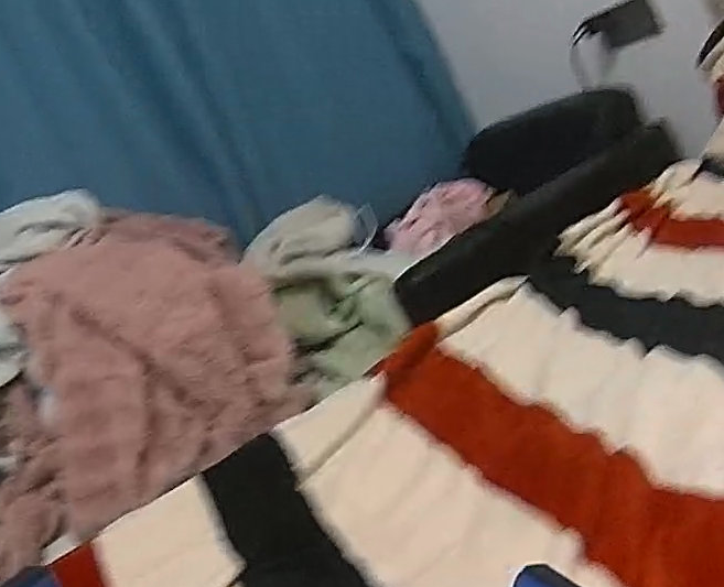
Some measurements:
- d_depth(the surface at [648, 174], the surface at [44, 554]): 1.0 ft
